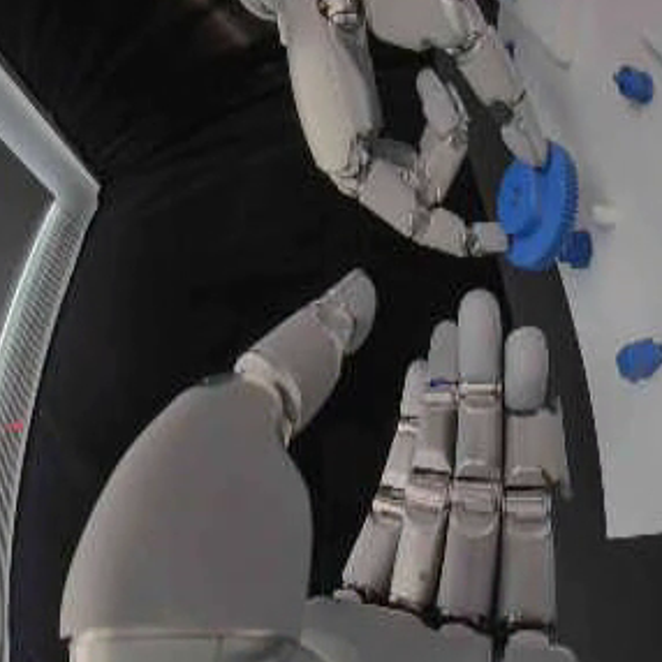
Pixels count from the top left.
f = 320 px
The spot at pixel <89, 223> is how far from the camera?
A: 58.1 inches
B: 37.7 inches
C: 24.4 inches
A: 58.1 inches
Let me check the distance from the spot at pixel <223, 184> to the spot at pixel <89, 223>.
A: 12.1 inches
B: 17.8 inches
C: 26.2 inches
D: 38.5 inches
D: 38.5 inches
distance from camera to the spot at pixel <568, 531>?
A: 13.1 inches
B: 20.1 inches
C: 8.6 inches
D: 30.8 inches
C: 8.6 inches
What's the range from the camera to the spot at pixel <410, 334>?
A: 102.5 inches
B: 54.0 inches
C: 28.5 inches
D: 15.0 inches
C: 28.5 inches
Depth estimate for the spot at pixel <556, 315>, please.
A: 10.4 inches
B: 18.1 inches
A: 10.4 inches
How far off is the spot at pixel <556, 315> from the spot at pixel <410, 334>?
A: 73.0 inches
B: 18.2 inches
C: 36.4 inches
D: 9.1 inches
B: 18.2 inches
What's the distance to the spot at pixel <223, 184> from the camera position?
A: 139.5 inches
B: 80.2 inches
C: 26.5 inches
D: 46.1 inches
D: 46.1 inches
